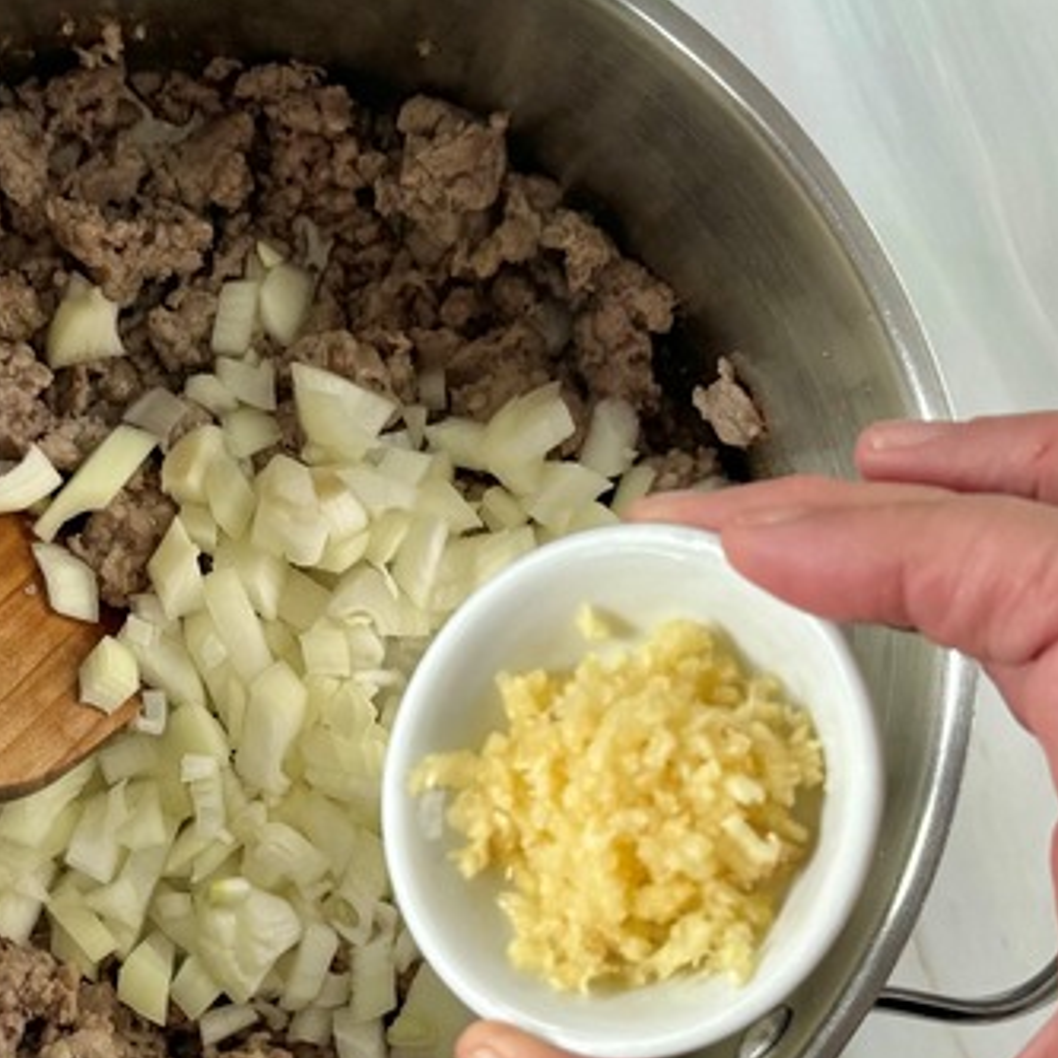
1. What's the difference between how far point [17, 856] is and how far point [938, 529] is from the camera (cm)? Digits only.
13.2
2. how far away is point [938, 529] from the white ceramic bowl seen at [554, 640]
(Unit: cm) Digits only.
7.9
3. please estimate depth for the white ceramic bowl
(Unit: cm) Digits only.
44.5
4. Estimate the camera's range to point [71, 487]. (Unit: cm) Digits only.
52.2
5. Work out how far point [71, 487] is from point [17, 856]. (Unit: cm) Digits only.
7.1
